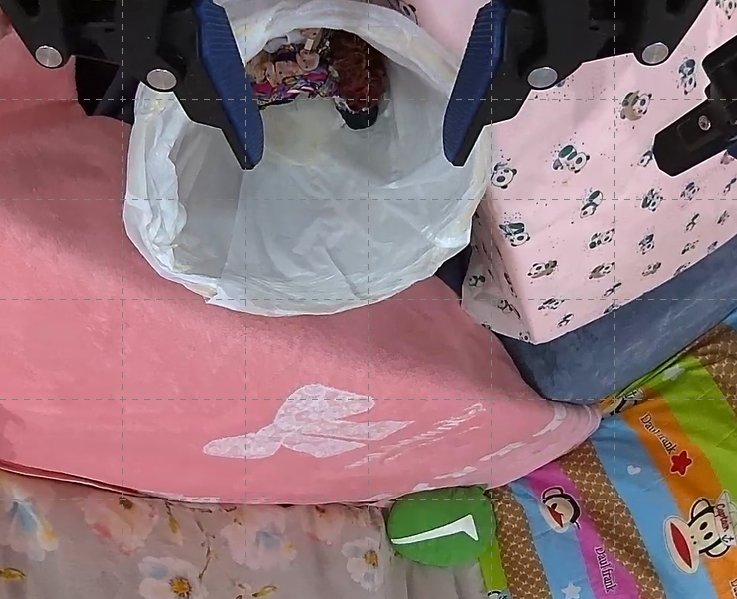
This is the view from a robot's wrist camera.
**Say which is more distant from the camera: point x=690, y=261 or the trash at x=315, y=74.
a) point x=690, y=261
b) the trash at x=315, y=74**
a)

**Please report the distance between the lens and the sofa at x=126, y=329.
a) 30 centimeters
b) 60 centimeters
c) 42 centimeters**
a)

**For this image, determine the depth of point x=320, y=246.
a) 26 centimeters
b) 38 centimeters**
b)

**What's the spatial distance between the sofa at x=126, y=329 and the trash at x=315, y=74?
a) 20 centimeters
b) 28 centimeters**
b)

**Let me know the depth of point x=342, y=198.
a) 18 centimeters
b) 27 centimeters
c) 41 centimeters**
c)

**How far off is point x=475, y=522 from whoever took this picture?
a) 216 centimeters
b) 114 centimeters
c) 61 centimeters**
b)

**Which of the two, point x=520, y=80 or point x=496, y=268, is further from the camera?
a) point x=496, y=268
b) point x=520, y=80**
a)

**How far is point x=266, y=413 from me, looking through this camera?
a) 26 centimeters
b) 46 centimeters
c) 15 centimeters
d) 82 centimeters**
b)

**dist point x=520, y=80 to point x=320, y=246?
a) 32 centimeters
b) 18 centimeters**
a)

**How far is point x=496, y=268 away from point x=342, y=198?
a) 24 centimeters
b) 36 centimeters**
a)

